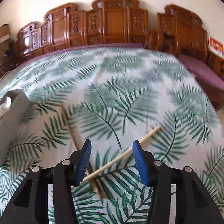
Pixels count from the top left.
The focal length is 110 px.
* **proximity winner pixel (139, 193) vs pixel (33, 122):** Pixel (139, 193).
* **which nearer pixel (181, 123) or pixel (93, 39):** Pixel (181, 123).
* **pixel (169, 162) z-depth:** 13.4 cm.
* **pixel (126, 189) camera distance:** 11.4 cm.
* **pixel (104, 139) range from camera:** 16.7 cm.
